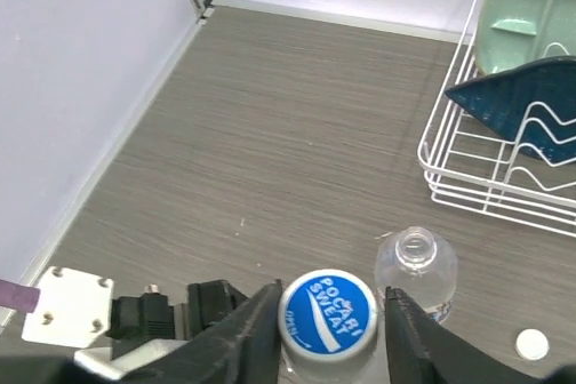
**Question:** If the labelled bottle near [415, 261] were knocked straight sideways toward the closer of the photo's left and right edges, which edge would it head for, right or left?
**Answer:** right

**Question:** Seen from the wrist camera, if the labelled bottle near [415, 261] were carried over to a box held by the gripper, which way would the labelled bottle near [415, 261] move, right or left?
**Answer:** left

